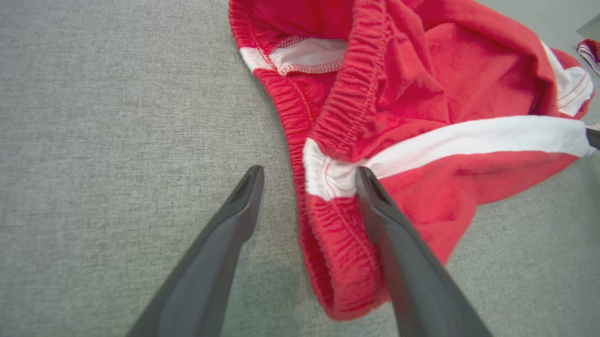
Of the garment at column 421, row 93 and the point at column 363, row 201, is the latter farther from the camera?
Nope.
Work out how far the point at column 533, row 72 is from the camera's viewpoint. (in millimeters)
138 millimeters.
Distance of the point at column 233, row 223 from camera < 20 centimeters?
Yep.
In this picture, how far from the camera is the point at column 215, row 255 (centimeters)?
6.5 centimeters.
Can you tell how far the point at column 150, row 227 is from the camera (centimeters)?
9.8 centimeters.
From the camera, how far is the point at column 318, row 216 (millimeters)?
91 millimeters.
